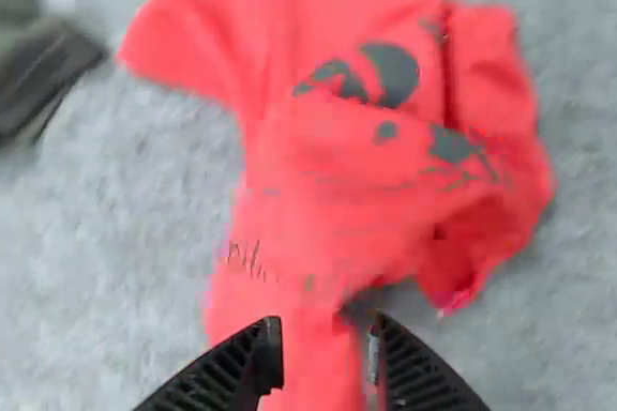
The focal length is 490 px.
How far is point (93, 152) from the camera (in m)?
0.274
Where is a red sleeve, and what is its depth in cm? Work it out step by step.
Pixel: (201, 47)
Opposite edges: (135, 18), (262, 60)
Span in the image = √((262 - 135)² + (60 - 18)²) = 134 px
Physical span ≈ 7.4 cm
Depth = focal length · physical span / span in the image = 490 · 7.4 / 134 = 27.1 cm
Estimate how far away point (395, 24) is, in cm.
26.5
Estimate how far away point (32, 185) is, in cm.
27.6
